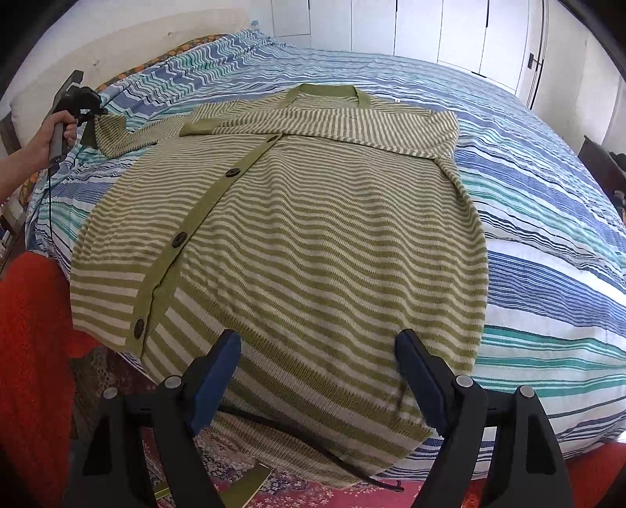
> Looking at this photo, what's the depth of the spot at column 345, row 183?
Roughly 0.194 m.
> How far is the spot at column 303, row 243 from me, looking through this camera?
Roughly 0.152 m.
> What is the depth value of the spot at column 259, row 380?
Roughly 0.116 m.
